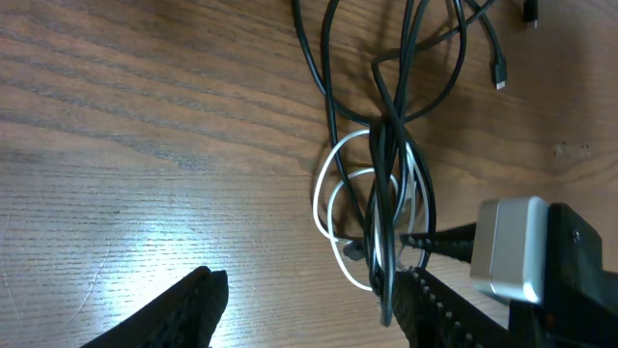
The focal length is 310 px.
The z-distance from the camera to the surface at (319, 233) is ten inches.
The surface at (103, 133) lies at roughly seven inches from the camera.
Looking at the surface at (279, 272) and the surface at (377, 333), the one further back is the surface at (377, 333).
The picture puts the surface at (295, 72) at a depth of eight inches.
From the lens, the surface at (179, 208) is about eight inches away.
